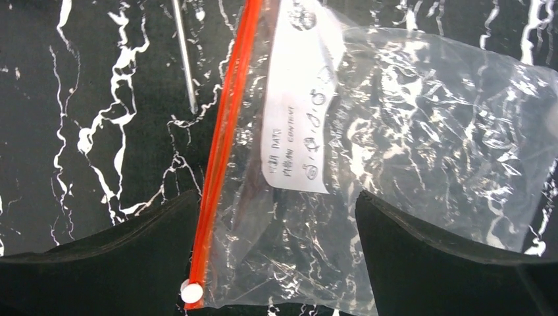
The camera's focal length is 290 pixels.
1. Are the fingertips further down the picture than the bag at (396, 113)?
Yes.
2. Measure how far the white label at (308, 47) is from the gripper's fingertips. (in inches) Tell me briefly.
About 4.0 in from the white label.
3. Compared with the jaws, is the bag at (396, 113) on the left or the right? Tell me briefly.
I'd say right.
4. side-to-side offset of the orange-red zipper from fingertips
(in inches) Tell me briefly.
About 1.1 in to the left.
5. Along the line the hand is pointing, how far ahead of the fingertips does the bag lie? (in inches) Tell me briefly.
3.9 in ahead.
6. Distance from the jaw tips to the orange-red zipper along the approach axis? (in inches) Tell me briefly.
3.9 in forward.
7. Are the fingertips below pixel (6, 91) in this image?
Yes.
